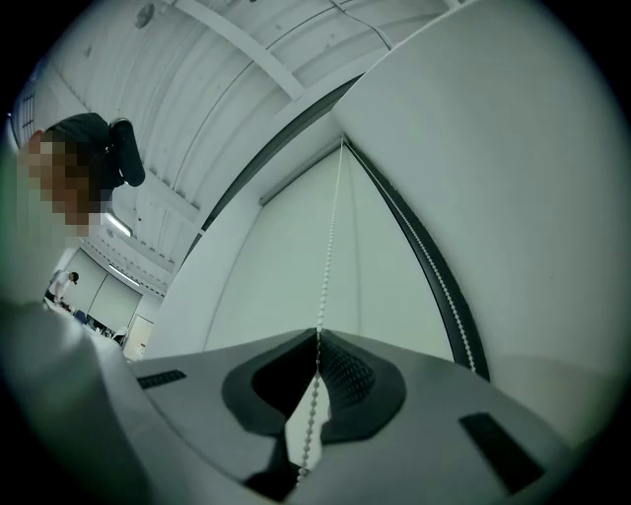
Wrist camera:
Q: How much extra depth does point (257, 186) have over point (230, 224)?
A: 19.9 cm
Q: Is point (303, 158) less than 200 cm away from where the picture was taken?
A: yes
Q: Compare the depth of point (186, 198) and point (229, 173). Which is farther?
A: point (186, 198)
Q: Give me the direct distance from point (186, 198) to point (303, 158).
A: 135.0 cm
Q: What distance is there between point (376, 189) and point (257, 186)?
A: 87.3 cm
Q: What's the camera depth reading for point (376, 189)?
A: 34.7 cm
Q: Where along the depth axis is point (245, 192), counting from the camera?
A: 90.7 cm
